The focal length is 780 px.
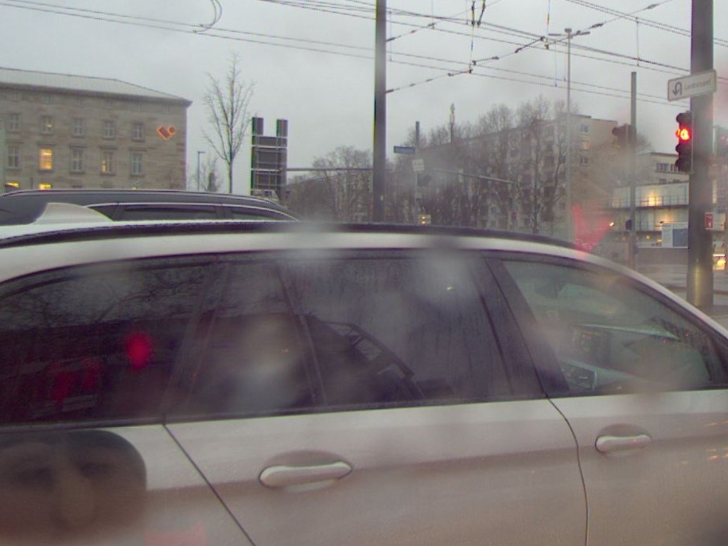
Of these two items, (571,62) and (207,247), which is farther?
(571,62)

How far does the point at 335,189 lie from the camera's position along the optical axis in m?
2.28

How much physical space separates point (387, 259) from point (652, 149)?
1340cm

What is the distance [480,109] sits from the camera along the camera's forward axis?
74.8 feet

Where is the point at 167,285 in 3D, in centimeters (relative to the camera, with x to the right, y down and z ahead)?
(-49, 3, 205)

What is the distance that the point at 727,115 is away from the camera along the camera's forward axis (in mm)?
13640

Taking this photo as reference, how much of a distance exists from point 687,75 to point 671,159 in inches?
60.7

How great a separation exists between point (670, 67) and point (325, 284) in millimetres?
13843

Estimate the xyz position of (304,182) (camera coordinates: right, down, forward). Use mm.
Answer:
(-165, -246, 2249)

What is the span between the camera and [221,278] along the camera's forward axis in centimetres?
214

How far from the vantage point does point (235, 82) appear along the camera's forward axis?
22927 mm

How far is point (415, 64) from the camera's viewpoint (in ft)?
74.8

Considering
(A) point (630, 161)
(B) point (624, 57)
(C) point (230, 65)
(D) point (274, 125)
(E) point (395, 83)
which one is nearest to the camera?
(B) point (624, 57)

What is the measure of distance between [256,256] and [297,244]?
0.38 feet

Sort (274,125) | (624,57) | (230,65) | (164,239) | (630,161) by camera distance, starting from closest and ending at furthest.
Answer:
(164,239), (624,57), (630,161), (230,65), (274,125)

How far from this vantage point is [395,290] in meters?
2.33

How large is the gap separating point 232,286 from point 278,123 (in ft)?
138

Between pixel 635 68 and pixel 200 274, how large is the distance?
45.9 feet

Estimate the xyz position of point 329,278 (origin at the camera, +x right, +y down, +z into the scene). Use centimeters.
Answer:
(-9, 1, 224)

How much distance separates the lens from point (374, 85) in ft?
82.5

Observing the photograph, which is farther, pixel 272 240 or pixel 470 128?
pixel 470 128

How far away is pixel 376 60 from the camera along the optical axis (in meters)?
22.8
